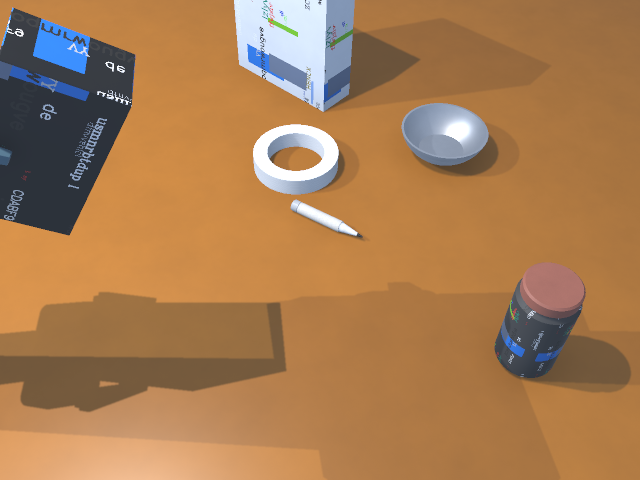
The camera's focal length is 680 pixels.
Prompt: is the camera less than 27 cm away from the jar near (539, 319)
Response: nope

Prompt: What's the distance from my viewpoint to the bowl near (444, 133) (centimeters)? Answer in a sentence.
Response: The camera is separated from the bowl near (444, 133) by 96.7 cm.

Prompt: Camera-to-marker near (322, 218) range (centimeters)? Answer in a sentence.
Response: The marker near (322, 218) sits 84.2 cm from the camera.

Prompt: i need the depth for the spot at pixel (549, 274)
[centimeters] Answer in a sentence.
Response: The spot at pixel (549, 274) appears at a camera distance of 64.9 cm.

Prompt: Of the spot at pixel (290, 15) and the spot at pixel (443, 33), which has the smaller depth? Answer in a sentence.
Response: Between the spot at pixel (443, 33) and the spot at pixel (290, 15), the nearer to the camera turns out to be the spot at pixel (290, 15).

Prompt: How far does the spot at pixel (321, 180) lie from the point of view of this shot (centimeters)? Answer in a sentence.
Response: In this image, the depth of the spot at pixel (321, 180) is roughly 88.4 cm.

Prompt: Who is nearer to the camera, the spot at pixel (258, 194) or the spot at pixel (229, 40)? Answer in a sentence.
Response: Of the spot at pixel (258, 194) and the spot at pixel (229, 40), the shallower in depth is the spot at pixel (258, 194).

